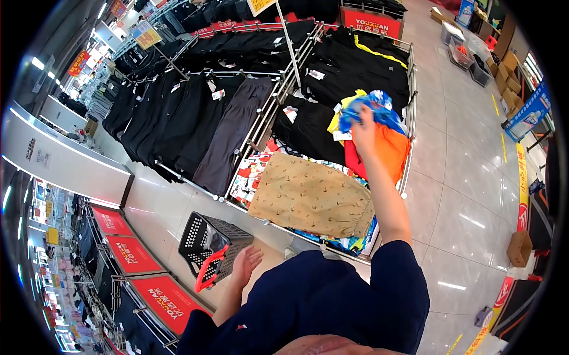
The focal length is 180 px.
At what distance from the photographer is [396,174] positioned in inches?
28.24

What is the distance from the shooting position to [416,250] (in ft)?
3.824

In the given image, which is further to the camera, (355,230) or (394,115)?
(355,230)

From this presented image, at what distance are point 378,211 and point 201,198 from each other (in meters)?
1.673

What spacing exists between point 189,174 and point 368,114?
2.896 ft

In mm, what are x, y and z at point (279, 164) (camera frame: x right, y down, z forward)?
(-10, -53, 750)

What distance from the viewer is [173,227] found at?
173.5 cm

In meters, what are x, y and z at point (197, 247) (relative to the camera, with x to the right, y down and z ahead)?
(-0.686, 0.571, 1.296)

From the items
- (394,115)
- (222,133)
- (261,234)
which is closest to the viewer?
(394,115)

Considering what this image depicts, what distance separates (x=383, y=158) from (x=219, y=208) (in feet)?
4.668

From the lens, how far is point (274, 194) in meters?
0.746

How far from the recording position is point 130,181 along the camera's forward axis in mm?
1966

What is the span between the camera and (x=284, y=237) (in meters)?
1.505

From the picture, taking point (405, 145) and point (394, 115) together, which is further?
point (405, 145)

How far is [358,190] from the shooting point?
2.246ft

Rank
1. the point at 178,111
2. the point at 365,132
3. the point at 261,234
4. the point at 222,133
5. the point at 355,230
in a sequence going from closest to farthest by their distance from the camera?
1. the point at 365,132
2. the point at 355,230
3. the point at 222,133
4. the point at 178,111
5. the point at 261,234

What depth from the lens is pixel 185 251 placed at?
1.161m

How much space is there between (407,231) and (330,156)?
0.492m

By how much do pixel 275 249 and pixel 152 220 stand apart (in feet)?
5.459

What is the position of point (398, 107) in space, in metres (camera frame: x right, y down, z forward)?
(0.638, -0.389, 0.797)

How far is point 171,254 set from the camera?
5.287 feet

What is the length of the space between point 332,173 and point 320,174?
0.051m

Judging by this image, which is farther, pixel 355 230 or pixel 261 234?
pixel 261 234
